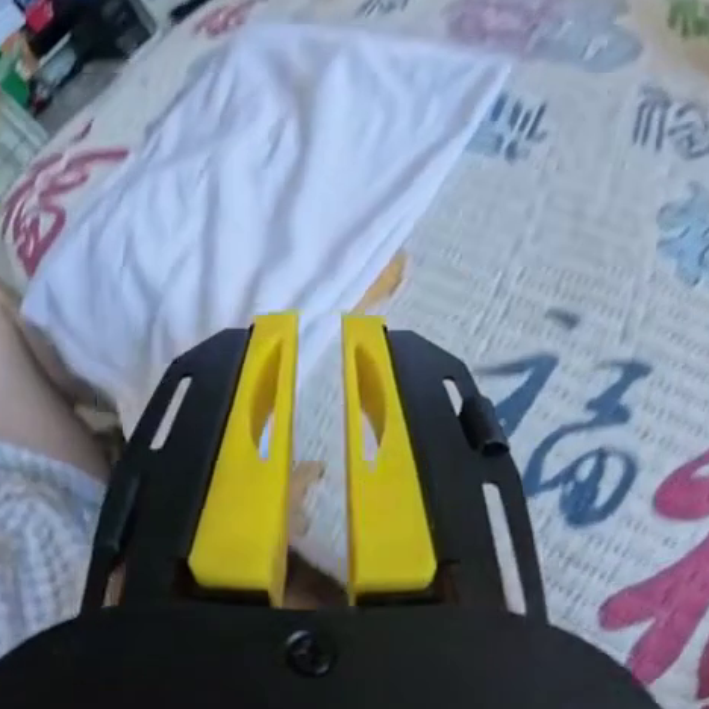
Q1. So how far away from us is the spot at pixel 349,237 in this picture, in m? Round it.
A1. 0.26 meters

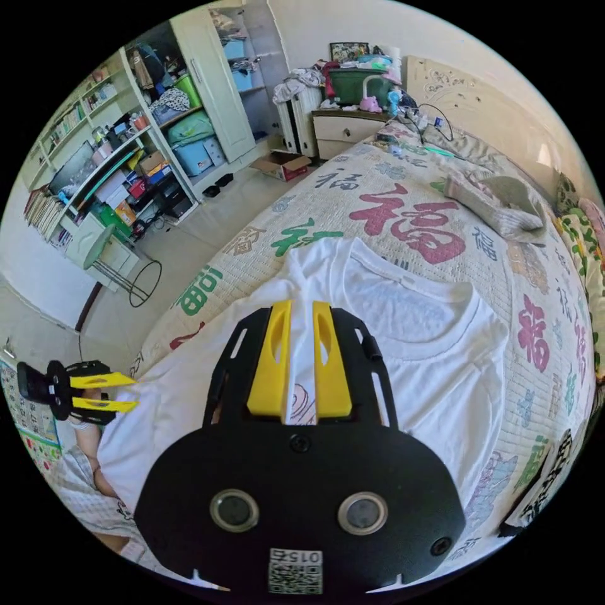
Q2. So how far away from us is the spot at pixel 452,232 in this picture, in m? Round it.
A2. 0.23 meters

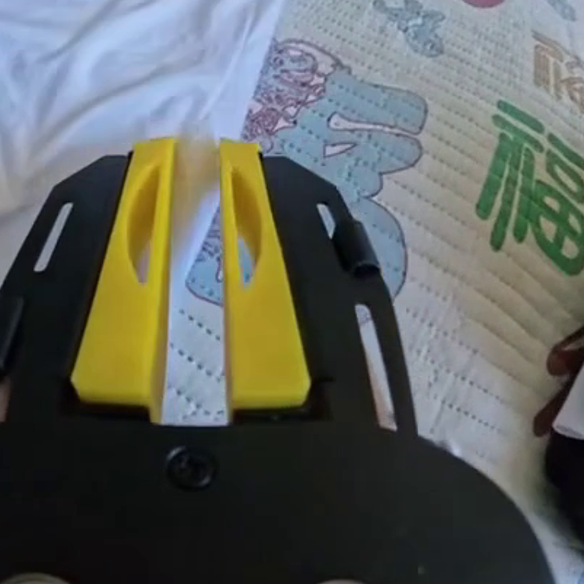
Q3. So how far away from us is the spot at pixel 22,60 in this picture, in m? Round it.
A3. 0.16 meters

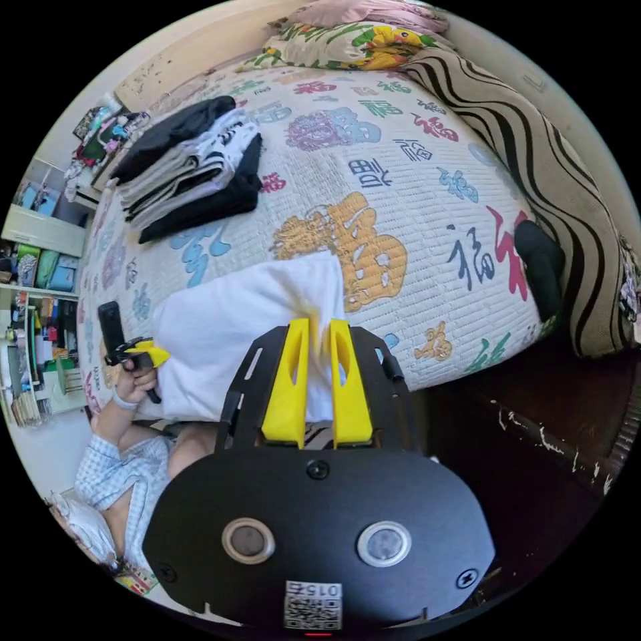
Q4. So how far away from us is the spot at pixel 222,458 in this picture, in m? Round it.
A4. 0.04 meters

